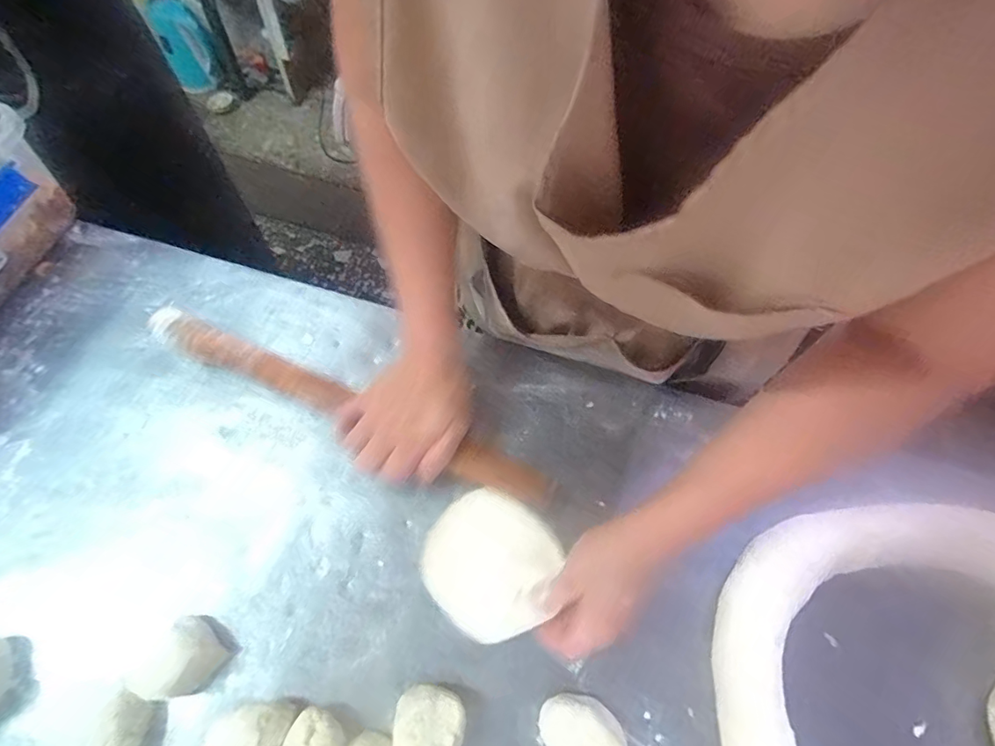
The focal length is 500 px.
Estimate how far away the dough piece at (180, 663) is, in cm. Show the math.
Edges: (143, 699), (219, 623)
Physical size ≈ 7.9 cm
Apparent size = √((219 − 143)² + (699 − 623)²) = 107 px
Distance = focal length × physical size / apparent size = 500 × 7.9 / 107 = 36.9 cm
